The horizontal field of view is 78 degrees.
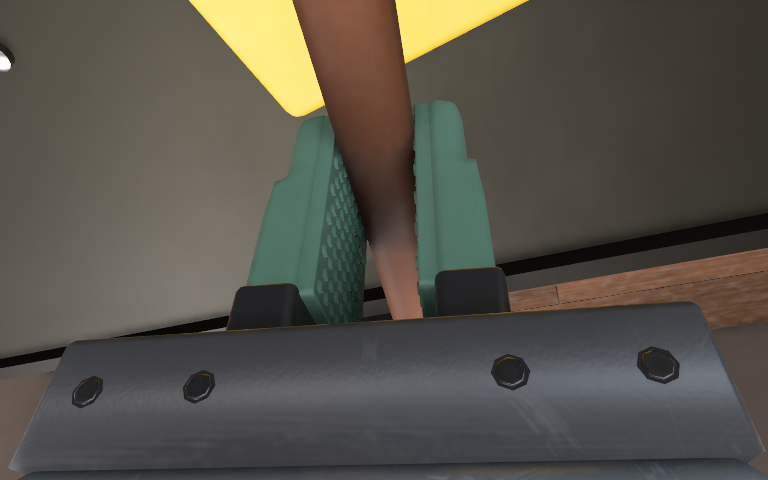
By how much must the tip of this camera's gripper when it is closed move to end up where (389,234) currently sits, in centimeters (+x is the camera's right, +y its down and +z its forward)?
(0.0, 1.9, -0.2)

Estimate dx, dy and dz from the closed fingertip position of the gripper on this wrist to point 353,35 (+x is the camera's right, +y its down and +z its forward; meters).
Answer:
(-0.007, -0.016, -0.045)

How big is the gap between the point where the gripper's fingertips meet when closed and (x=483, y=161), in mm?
263

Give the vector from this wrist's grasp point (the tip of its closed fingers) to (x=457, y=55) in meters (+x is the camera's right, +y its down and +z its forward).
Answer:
(0.046, -0.099, 0.178)

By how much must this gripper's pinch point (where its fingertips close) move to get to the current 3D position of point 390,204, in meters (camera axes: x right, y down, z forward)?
(0.000, 0.011, -0.011)

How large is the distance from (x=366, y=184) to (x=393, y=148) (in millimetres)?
13

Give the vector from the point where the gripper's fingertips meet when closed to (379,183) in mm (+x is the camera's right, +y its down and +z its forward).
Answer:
(-2, 7, -17)

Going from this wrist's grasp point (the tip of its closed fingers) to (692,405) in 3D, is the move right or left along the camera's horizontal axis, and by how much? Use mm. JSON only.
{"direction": "right", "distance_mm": 34}

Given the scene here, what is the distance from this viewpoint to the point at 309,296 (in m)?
0.085

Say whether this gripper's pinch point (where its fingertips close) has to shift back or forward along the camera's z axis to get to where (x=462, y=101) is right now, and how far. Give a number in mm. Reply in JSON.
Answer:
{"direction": "forward", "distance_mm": 205}

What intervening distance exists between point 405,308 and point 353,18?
0.317 ft

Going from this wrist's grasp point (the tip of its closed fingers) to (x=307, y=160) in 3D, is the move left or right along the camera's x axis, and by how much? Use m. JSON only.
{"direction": "left", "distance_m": 0.018}

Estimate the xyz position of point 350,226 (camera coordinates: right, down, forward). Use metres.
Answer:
(-0.008, -0.003, 0.118)

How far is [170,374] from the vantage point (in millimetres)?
70

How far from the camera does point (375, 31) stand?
0.279 feet

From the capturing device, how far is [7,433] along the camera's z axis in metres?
2.300

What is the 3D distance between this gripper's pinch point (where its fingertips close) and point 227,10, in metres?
0.188

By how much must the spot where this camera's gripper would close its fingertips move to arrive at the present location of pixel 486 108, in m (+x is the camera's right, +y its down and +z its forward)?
(0.071, -0.073, 0.209)

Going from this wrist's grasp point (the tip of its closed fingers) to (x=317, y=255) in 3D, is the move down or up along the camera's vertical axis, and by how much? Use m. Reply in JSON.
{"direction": "down", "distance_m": 0.023}
